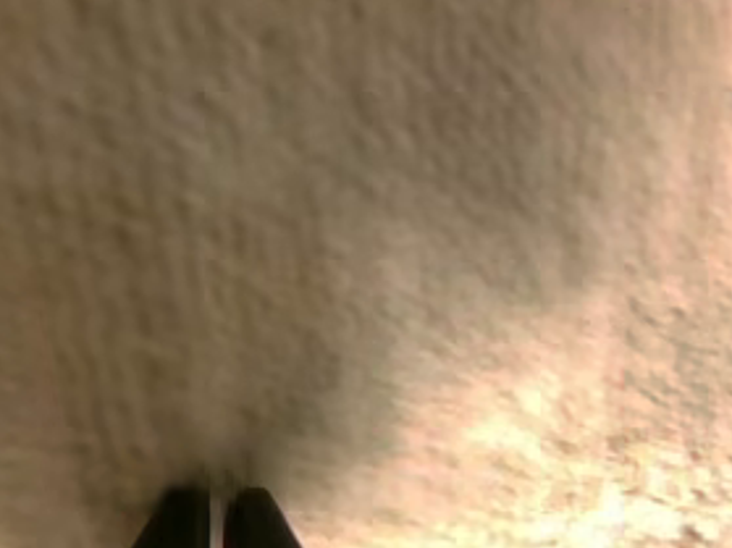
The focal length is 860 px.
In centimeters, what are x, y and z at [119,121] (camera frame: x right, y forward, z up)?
(-2.2, 7.2, 1.3)

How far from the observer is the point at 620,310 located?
0.099 meters

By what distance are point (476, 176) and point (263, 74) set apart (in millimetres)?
25

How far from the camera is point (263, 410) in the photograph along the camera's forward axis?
0.088 meters

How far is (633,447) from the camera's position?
10.6cm

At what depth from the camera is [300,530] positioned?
9.5cm

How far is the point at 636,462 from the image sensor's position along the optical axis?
0.349ft

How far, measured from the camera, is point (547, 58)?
3.37 inches

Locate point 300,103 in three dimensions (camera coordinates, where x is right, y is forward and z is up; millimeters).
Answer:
(-6, 78, 16)

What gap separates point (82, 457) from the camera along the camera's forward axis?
0.083 m

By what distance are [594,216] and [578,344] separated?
0.58 inches

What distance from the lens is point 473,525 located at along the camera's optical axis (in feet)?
0.332

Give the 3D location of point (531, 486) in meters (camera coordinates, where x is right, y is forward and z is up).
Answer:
(0.018, 0.103, -0.024)

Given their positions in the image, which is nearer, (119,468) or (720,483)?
(119,468)

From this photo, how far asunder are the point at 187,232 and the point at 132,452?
2.4 centimetres

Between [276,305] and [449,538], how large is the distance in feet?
0.119

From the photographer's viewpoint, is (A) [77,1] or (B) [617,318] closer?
(A) [77,1]

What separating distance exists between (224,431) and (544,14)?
0.051 m

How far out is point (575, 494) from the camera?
4.14 inches

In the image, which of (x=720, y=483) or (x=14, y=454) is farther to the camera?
(x=720, y=483)
